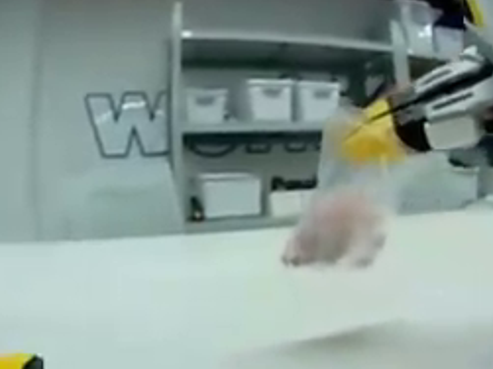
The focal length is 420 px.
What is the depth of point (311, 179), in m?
3.121
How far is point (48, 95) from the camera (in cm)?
248.8
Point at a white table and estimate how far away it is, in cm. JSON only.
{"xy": [236, 360], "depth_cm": 25.2}
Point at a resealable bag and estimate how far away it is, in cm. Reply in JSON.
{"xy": [340, 212], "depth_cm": 28.1}
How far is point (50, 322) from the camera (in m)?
0.315
